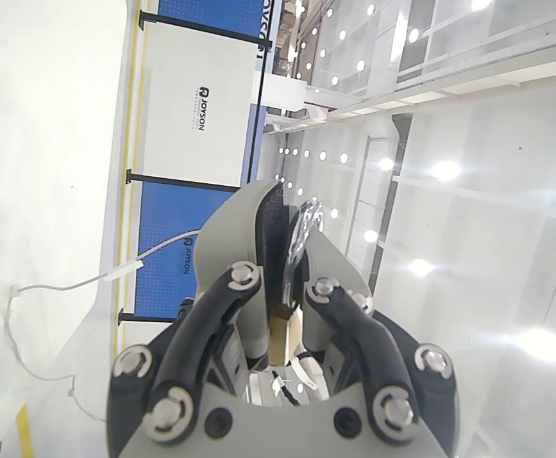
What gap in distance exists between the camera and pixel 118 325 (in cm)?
325.1

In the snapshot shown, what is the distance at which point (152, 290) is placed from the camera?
10.556 feet

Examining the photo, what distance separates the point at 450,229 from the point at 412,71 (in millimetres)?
5132

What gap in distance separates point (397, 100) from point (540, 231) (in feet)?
16.675

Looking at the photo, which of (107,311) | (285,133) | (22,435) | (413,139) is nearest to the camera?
(22,435)

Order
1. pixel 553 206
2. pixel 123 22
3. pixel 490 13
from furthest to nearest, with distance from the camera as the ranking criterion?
pixel 490 13
pixel 553 206
pixel 123 22

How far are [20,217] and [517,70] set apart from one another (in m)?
7.403

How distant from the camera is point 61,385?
2.026m

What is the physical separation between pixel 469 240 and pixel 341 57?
8.208 m

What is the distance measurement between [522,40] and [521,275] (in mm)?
5179

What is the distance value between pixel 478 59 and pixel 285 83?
6690mm

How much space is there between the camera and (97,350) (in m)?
2.683

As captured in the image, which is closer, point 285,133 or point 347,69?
point 347,69

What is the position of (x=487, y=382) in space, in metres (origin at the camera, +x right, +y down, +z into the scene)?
(4.888, 3.606, 6.946)

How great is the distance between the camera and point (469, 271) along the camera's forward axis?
7451mm

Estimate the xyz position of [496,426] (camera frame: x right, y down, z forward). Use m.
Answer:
(4.950, 4.505, 6.662)

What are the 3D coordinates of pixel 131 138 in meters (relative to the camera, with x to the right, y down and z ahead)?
(-1.344, -0.832, 2.783)

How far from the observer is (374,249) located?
10.851 metres

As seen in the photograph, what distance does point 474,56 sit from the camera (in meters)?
7.163

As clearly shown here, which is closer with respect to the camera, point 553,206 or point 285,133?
point 553,206

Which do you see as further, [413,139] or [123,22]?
[413,139]

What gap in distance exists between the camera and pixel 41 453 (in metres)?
1.821

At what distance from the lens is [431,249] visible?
8628 mm
